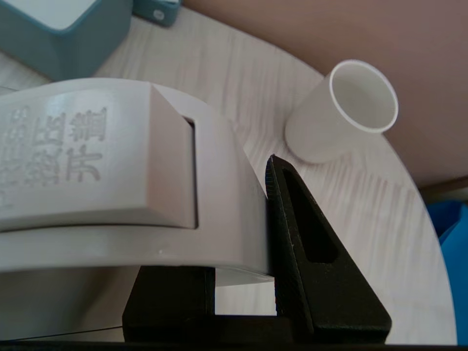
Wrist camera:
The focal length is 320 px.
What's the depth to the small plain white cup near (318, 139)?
12.6 in

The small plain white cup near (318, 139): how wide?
2.7 in

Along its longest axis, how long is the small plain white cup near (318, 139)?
4.5 in

